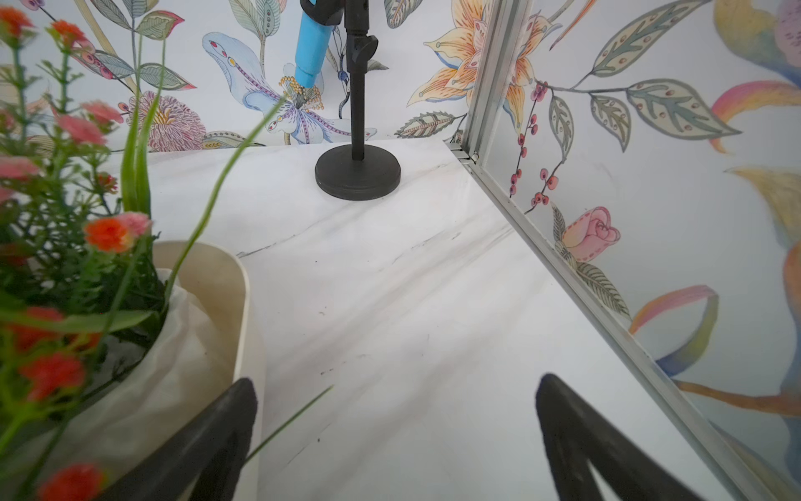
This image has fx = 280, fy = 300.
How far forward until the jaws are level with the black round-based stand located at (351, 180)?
26.7 centimetres
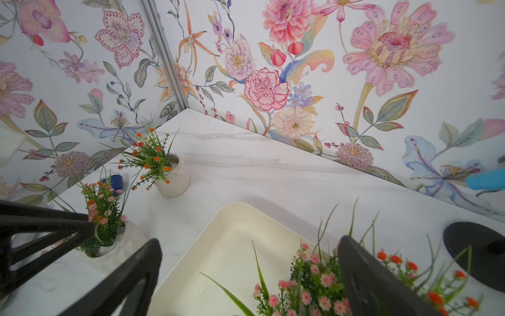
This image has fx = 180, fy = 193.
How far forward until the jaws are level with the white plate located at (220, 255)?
18.2 centimetres
